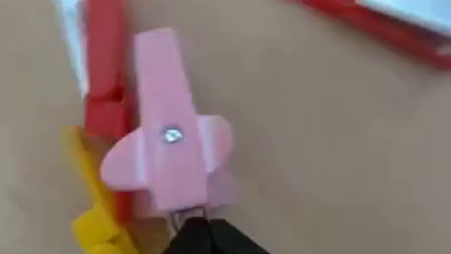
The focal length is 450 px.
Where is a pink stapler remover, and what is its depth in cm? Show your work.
Pixel: (164, 162)
Edges: (163, 29), (168, 214)
Apparent size = √((168 - 163)² + (214 - 29)²) = 185 px
Actual size ≈ 4.9 cm
Depth = focal length × actual size / apparent size = 450 × 4.9 / 185 = 11.9 cm
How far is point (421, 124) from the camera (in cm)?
12.8
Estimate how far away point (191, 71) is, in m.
0.13
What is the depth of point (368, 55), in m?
0.13
